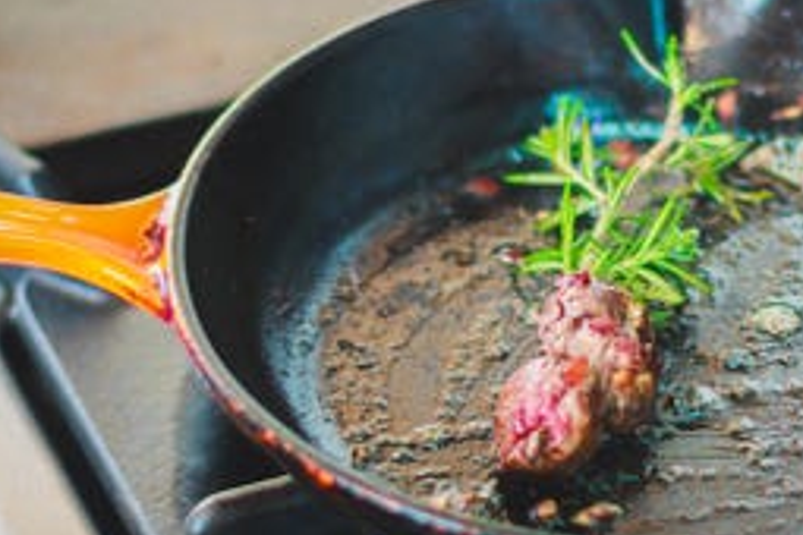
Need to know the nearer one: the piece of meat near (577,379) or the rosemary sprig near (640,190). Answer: the piece of meat
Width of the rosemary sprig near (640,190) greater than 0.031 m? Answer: yep
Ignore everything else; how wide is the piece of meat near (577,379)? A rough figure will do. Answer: approx. 0.03 m
